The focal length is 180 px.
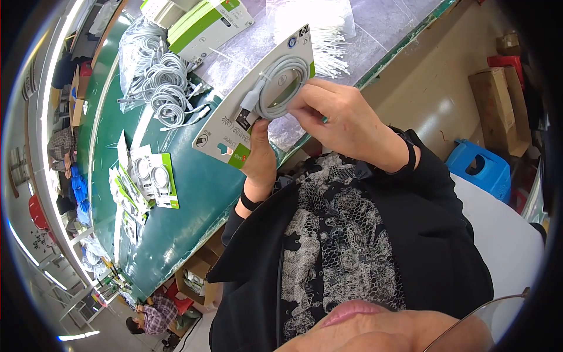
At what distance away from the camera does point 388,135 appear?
0.604ft

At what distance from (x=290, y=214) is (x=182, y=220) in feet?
1.36

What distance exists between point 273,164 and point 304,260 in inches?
5.39

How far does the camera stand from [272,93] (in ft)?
0.66

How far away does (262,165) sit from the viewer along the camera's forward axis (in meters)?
0.25

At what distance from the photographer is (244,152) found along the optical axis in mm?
232

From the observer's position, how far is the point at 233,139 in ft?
0.64

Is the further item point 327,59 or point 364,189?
point 327,59

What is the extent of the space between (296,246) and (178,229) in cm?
48.8

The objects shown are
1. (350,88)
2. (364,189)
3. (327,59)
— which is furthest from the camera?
(327,59)

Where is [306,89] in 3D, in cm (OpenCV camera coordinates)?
(2.6, -8.2, 16.6)

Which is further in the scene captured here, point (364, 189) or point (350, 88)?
point (364, 189)

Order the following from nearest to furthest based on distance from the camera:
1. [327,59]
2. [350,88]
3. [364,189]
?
[350,88]
[364,189]
[327,59]

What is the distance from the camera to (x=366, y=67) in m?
0.30

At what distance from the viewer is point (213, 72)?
0.37m

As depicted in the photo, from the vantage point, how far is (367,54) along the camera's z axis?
288 millimetres

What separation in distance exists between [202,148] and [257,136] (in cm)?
7.6

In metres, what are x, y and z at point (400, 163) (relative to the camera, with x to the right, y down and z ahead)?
(0.153, -0.011, 0.192)

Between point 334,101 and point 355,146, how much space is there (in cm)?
5.3

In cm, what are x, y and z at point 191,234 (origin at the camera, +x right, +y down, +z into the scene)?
(-29.5, 20.5, 51.9)

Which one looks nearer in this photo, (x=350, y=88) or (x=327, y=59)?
(x=350, y=88)

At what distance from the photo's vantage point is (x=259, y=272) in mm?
197

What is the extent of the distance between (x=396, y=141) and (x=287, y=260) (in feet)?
0.68
